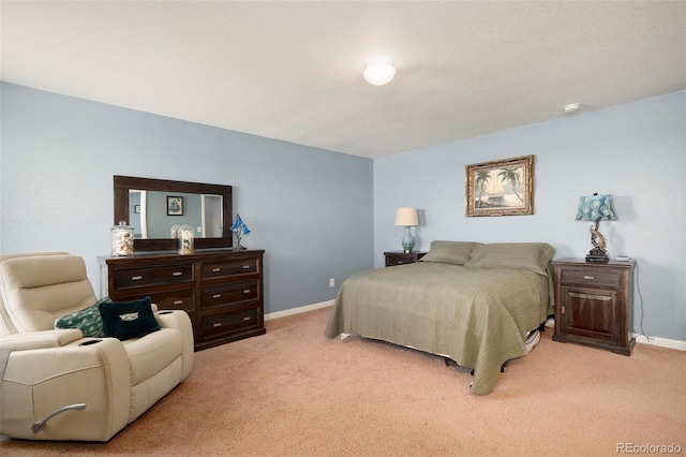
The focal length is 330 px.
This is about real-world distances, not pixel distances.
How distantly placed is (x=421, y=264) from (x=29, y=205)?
149 inches

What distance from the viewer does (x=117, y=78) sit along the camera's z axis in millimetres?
2574

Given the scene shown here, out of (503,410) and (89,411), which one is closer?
(89,411)

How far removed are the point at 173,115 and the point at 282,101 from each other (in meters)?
1.24

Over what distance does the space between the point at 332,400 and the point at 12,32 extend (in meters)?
3.00

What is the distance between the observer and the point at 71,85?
269 cm

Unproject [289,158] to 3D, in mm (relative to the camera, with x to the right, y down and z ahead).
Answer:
(-726, -960, 4488)

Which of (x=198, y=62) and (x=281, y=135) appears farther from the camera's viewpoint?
(x=281, y=135)

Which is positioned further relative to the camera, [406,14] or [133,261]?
[133,261]

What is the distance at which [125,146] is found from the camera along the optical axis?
3.19 m

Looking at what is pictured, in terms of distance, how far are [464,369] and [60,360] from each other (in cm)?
261

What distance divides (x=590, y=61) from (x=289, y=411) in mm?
3163

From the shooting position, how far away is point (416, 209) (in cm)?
496

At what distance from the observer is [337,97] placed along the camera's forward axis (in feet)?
9.75

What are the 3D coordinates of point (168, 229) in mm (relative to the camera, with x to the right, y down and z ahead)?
(-1828, 6, 3443)

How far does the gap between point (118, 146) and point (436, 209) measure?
12.9 feet

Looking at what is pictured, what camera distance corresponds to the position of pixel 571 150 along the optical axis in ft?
11.8

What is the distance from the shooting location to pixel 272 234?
14.1 ft

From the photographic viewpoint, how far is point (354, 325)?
3.18 meters

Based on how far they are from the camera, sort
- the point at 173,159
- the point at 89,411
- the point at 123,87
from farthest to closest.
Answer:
the point at 173,159 > the point at 123,87 > the point at 89,411

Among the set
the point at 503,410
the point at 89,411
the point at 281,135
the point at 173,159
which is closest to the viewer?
the point at 89,411

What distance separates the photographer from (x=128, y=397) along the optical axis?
1804 millimetres

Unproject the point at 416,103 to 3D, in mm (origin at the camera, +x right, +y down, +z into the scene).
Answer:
(702, -1194, 3139)
